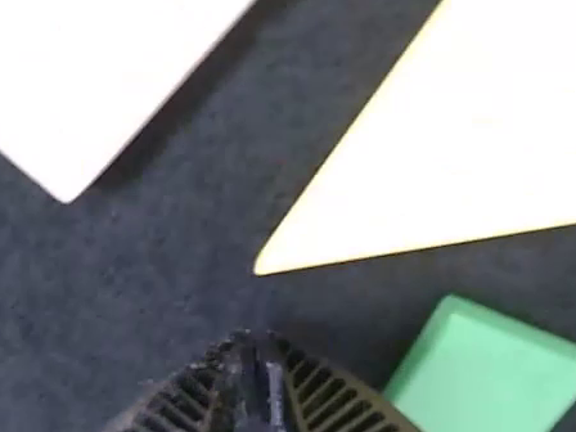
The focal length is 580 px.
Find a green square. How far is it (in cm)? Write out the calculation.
Position in the image: (485, 381)
Edges: (427, 324), (550, 429)
Apparent size = √((550 - 427)² + (429 - 324)²) = 162 px
Actual size ≈ 3.6 cm
Depth = focal length × actual size / apparent size = 580 × 3.6 / 162 = 12.9 cm
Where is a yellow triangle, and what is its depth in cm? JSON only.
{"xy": [534, 109], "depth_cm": 10.5}
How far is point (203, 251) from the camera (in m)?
0.124
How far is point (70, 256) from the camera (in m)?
0.125
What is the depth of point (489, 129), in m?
0.107
